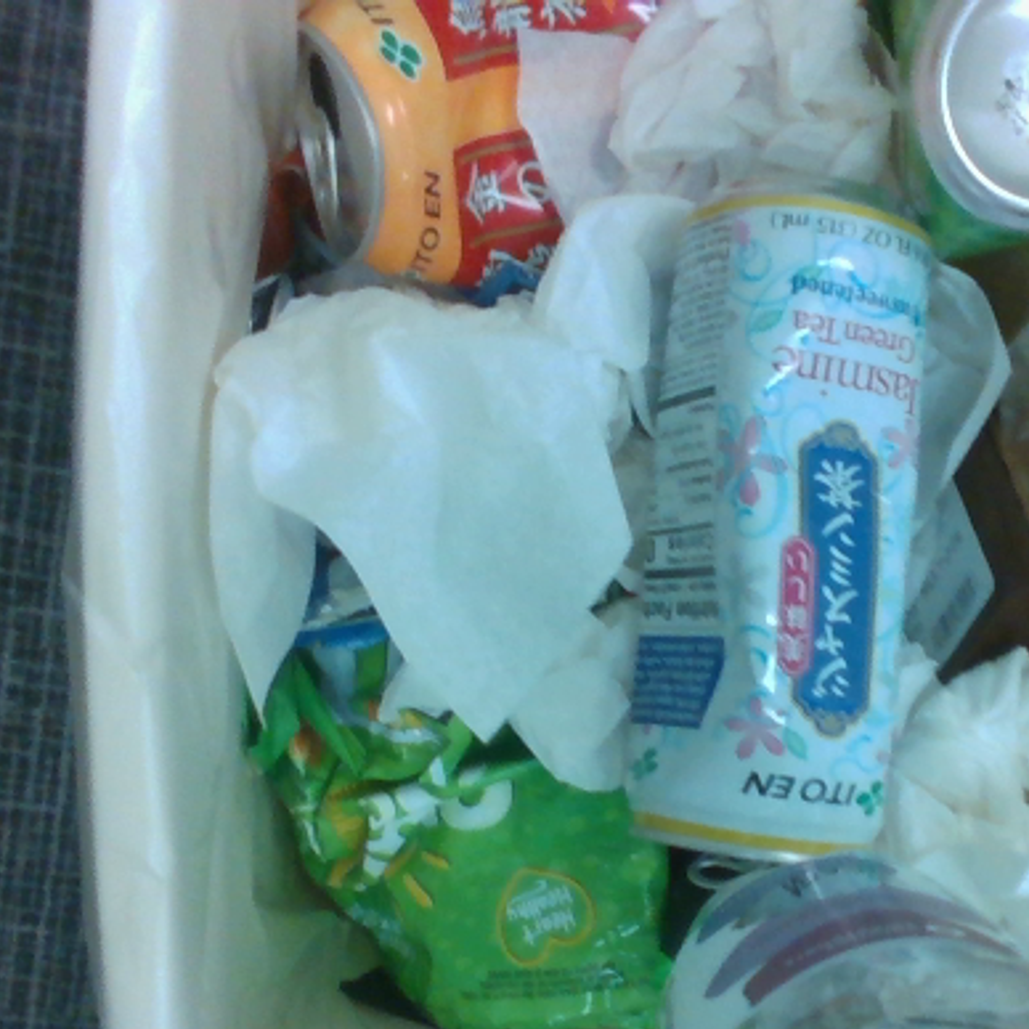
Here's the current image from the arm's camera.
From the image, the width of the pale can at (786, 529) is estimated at 5.5 cm.
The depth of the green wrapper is 38.3 cm.
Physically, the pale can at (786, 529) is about 13.6 cm in length.
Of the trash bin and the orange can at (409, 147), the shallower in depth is the trash bin.
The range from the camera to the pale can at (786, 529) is 32.8 cm.
